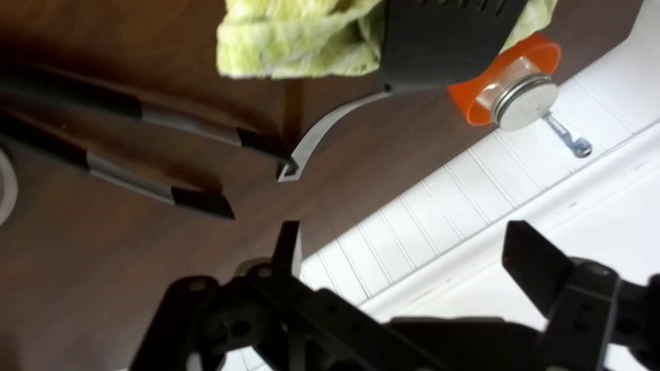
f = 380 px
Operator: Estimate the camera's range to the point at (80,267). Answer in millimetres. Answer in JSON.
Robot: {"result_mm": 368}
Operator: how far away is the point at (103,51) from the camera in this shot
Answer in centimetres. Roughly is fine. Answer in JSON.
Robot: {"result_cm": 20}
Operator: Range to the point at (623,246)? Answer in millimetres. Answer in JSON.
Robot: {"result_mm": 480}
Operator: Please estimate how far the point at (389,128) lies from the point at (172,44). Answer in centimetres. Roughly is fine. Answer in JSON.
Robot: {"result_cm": 25}
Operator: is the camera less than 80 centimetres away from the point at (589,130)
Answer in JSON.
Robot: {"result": true}
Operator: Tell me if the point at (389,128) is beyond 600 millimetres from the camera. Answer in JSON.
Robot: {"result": false}
